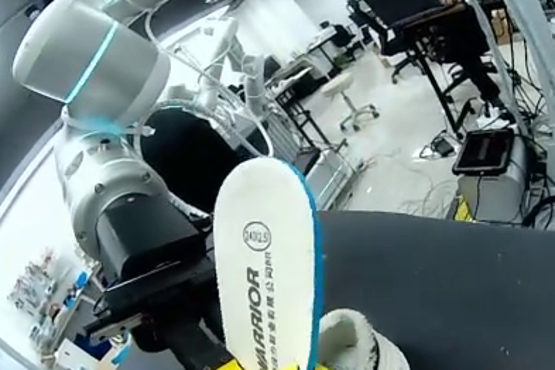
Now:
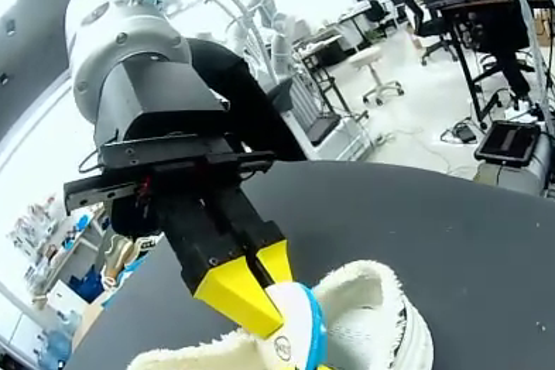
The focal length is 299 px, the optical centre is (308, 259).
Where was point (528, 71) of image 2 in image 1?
[495, 73]
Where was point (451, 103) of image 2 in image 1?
[425, 118]
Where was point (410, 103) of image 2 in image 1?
[386, 125]
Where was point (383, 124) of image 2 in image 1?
[363, 150]
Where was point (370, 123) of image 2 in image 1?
[350, 151]
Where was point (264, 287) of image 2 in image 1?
moved
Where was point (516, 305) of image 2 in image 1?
[483, 324]
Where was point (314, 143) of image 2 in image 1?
hidden
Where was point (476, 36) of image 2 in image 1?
[440, 48]
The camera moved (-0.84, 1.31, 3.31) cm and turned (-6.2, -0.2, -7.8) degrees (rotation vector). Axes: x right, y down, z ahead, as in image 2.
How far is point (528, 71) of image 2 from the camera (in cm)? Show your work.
Match in image 1: (495, 73)
Lens distortion: too large to triangulate
Estimated depth ≈ 137.4 cm
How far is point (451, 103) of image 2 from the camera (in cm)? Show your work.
Match in image 1: (425, 118)
Lens distortion: too large to triangulate
Estimated depth ≈ 183.4 cm
